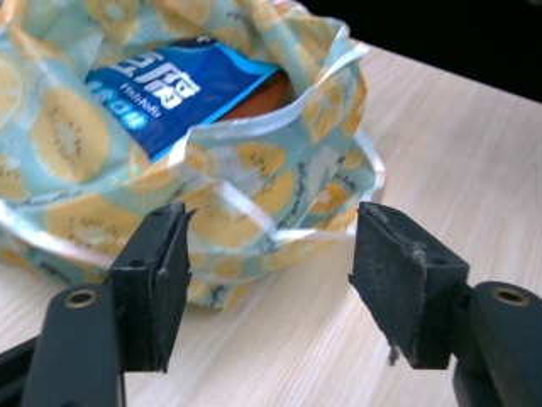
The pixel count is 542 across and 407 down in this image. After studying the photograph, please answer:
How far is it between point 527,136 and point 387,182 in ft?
0.60

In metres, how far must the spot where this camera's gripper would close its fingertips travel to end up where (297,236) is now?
0.07

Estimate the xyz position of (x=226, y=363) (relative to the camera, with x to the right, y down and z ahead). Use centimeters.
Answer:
(-2.5, 8.9, 20.3)

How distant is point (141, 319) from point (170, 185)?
8.0 cm

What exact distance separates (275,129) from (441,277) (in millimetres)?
110

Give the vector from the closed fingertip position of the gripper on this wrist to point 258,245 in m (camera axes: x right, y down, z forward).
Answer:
(-0.007, 0.012, 0.059)

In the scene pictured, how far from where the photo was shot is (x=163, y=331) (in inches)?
2.91

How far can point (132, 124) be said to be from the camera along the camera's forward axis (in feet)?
0.79

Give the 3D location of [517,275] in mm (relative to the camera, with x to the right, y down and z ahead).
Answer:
(173, 51, 270)

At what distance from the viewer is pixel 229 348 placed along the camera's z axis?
0.21 metres

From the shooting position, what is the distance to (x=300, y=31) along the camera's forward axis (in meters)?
0.27

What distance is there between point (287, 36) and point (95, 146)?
16.5cm

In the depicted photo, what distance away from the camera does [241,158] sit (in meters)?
0.17

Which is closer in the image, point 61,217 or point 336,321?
point 61,217

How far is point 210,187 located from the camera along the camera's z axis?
16.1cm

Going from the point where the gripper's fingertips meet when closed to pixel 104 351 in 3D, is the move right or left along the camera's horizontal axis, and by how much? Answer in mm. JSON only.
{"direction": "left", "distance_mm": 26}

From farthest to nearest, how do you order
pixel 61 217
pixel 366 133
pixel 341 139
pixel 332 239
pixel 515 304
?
pixel 366 133 → pixel 341 139 → pixel 332 239 → pixel 61 217 → pixel 515 304

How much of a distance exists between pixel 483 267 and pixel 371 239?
0.22 meters

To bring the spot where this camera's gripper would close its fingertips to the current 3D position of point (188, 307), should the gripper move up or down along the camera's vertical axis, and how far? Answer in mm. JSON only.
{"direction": "down", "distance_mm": 56}

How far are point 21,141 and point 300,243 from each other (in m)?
0.15

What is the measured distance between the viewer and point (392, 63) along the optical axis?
1.512 ft

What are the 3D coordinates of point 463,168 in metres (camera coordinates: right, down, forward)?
(0.172, -0.031, 0.342)

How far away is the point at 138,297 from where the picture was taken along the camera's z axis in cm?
6.9

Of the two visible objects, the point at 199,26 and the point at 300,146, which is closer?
the point at 300,146

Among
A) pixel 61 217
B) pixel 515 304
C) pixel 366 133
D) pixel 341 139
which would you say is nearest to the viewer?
pixel 515 304

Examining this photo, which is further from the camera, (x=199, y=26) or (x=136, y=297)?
(x=199, y=26)

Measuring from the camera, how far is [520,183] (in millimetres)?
338
